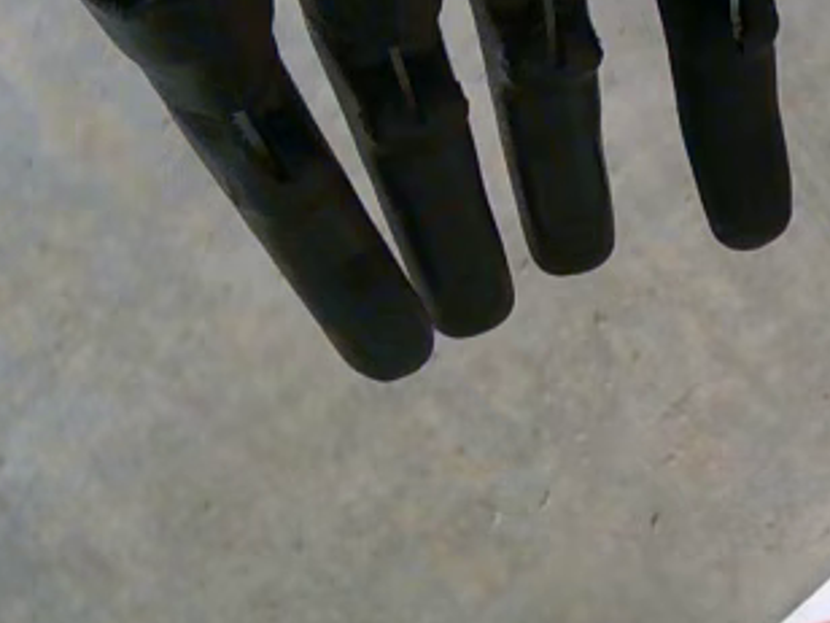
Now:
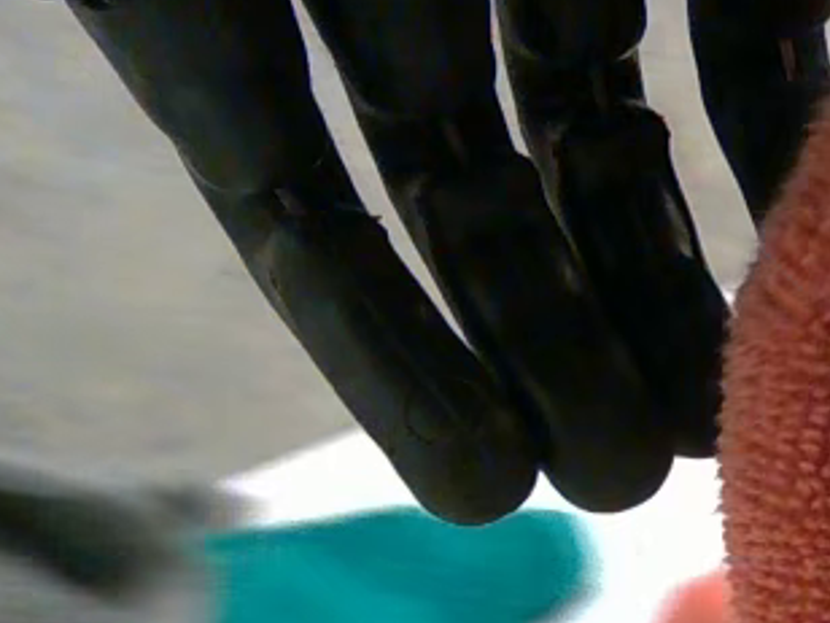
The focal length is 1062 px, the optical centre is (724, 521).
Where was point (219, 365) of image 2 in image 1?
[669, 603]
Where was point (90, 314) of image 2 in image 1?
[563, 597]
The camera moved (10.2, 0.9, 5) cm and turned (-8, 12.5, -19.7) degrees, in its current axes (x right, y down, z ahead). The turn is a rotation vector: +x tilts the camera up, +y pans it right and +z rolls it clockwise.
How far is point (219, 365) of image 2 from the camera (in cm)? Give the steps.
In image 1: (669, 603)
Lens distortion: small
With the camera's turn undone = (669, 603) rotated by (8, -12.5, 19.7) degrees = (435, 392)
Disparity in x = 435 − 219 = 216 px
Pixels from centre = 435 − 724 = -289 px
Depth = (focal length × move right − pixels from centre × move ahead) ÷ disparity = (1062 × 10.2 − (-289) × 5) ÷ 216 = (10832.4 − (-1445)) ÷ 216 = 12277.4 ÷ 216 = 56.8 cm
